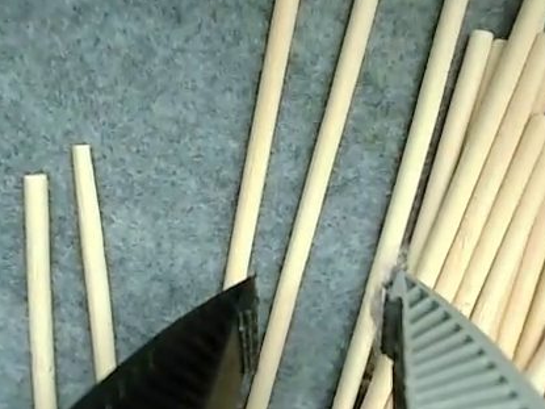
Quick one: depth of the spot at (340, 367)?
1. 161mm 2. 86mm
1.

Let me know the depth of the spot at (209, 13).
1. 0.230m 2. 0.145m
2.

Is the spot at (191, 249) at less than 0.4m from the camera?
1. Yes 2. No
1.

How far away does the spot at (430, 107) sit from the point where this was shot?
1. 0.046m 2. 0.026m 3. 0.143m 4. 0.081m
3.

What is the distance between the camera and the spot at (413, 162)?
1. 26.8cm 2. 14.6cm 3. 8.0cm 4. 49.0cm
2.

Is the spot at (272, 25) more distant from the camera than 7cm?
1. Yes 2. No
1.

